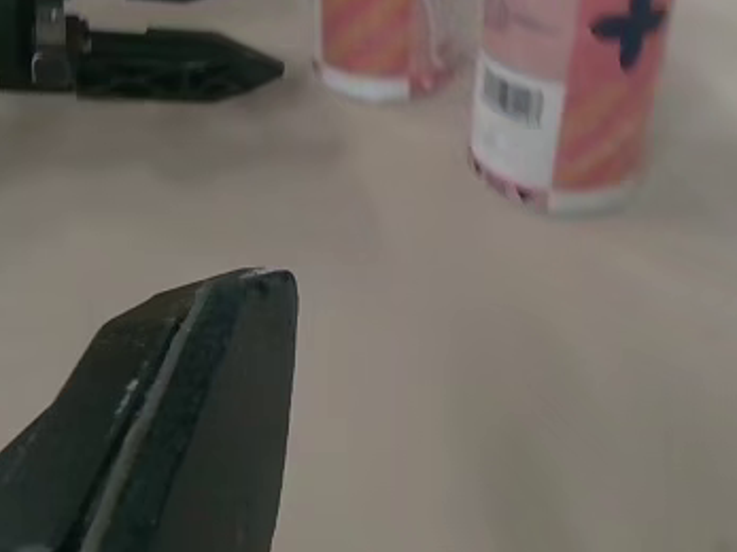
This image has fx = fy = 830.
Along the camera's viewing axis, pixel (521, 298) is 0.266 metres out.
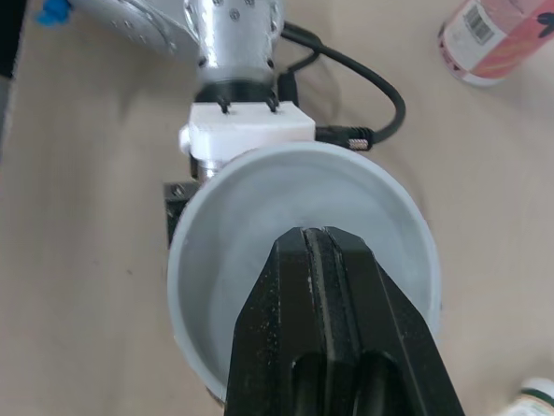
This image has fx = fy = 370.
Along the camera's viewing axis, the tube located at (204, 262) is 0.096 metres out.
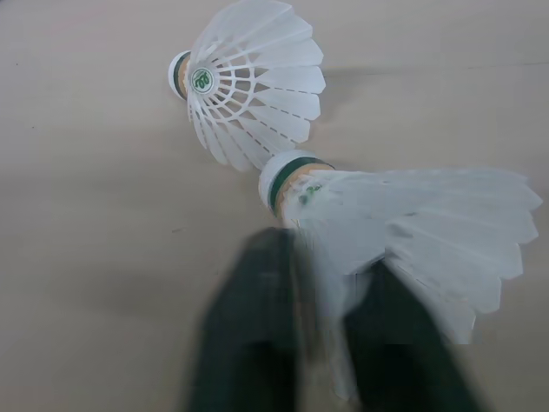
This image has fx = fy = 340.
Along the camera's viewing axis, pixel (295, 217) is 0.103 metres out.
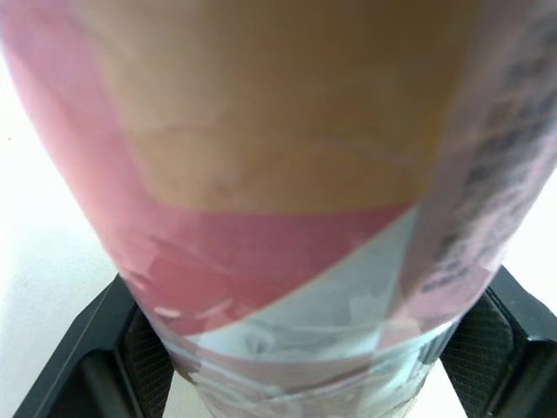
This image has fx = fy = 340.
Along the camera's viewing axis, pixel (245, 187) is 0.045 metres out.
